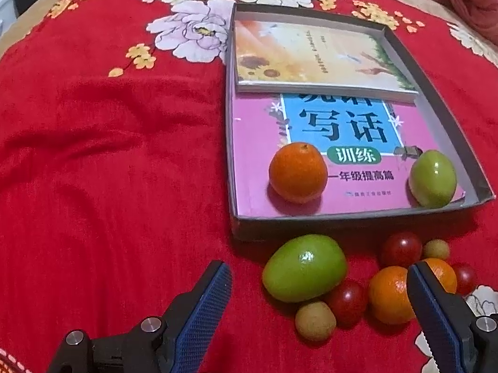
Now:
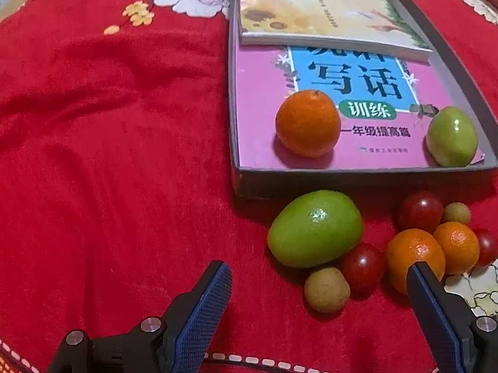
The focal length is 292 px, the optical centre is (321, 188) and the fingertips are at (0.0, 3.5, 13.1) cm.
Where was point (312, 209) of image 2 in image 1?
[301, 251]
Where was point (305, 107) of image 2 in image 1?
[295, 160]
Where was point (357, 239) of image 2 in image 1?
[342, 276]
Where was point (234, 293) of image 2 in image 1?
[232, 323]
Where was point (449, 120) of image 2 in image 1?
[429, 164]
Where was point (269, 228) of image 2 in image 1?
[264, 268]
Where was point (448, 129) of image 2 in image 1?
[429, 172]
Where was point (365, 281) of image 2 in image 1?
[350, 313]
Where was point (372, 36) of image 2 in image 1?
[360, 81]
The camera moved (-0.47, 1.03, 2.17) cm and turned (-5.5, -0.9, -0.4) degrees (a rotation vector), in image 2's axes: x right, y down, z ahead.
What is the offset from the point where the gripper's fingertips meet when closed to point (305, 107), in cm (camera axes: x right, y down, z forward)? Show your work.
Match in image 1: (295, 160)
Lens distortion: too large to triangulate
Depth by eye ≈ 16.3 cm
Right of the camera ≈ -0.9 cm
Down from the camera ≈ -4.7 cm
From the fingertips = (right, down, depth) − fingertips = (-0.9, -4.7, 16.3) − (0.0, 3.5, 13.1) = (-0.9, -8.2, 3.2) cm
Between the fingers? no
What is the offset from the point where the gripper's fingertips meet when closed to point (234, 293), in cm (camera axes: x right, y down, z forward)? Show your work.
Match in image 1: (232, 323)
Lens distortion: too large to triangulate
Depth by eye ≈ 14.6 cm
Right of the camera ≈ -4.7 cm
Down from the camera ≈ 5.7 cm
From the fingertips = (right, down, depth) − fingertips = (-4.7, 5.7, 14.6) − (0.0, 3.5, 13.1) = (-4.7, 2.2, 1.5) cm
Between the fingers? no
